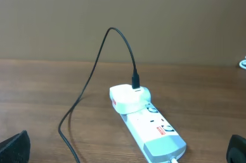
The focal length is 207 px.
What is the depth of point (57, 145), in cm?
33.6
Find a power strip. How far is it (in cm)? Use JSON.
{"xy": [149, 129], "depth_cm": 33.7}
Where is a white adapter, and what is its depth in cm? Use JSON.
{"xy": [129, 98], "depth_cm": 36.9}
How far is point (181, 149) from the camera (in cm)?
30.7
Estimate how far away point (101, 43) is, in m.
0.625
